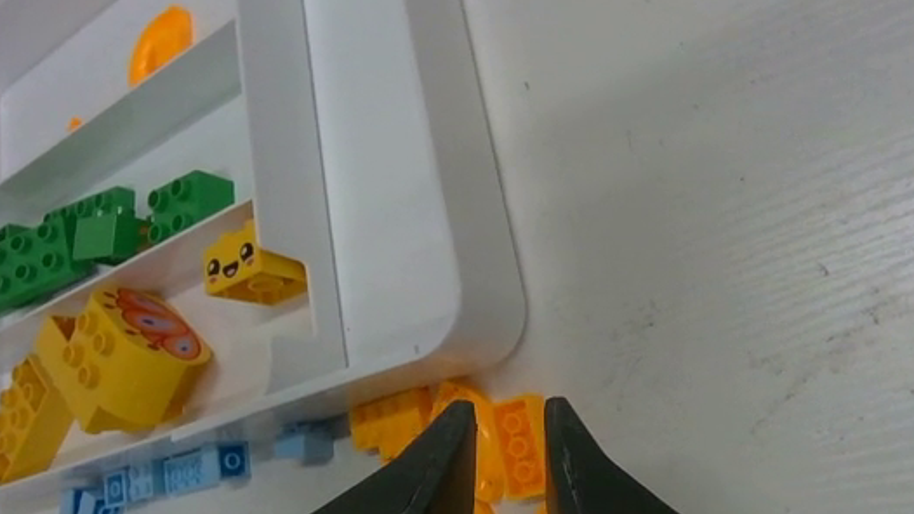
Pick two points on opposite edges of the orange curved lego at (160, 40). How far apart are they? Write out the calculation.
Physical size ≈ 3.9 cm
Opposite edges: (129, 63), (191, 18)
Size in pixels = sqrt((191 - 129)^2 + (63 - 18)^2) = 77 px
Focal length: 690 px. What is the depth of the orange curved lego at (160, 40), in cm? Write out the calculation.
Distance from the camera = focal length * physical size / size in pixels = 690 * 3.9 / 77 = 34.9 cm
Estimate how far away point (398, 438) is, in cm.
24.4
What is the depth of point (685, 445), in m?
0.205
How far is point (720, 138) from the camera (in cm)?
21.1
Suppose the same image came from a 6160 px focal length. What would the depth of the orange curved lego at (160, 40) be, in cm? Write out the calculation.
Distance from the camera = focal length * physical size / size in pixels = 6160 * 3.9 / 77 = 312.0 cm
